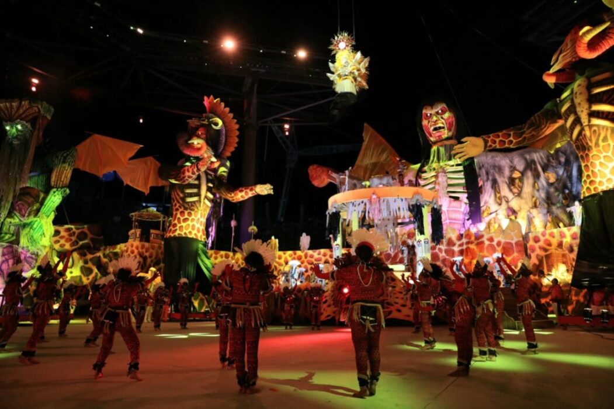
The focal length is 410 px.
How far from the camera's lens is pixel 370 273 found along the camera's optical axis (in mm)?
4711

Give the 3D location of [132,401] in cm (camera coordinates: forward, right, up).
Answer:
(390, -166, -187)

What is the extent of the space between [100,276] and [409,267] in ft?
41.4

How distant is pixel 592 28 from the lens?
32.9ft

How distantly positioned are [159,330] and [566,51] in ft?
44.4

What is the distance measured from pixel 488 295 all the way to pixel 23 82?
1999cm

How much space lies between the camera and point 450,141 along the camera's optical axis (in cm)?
1761

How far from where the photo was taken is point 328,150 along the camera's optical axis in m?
26.5

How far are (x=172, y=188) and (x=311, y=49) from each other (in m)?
9.43

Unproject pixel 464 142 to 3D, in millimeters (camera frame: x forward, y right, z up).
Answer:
(12477, 4788, 1871)

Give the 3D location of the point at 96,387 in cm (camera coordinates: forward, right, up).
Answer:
(454, -232, -202)

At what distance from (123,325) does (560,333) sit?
404 inches

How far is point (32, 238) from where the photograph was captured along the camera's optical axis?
15.2 metres

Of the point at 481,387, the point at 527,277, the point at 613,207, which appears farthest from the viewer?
the point at 613,207

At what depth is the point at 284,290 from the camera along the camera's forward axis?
46.2ft

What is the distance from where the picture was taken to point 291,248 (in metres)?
23.2

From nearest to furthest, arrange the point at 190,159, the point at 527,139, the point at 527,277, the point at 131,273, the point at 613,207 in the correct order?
the point at 131,273 < the point at 527,277 < the point at 613,207 < the point at 527,139 < the point at 190,159

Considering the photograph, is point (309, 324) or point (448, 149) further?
point (448, 149)

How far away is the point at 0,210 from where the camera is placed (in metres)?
13.7

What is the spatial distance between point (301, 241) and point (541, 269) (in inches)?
390

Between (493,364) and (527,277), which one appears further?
(527,277)

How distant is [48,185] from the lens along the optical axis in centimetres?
1605
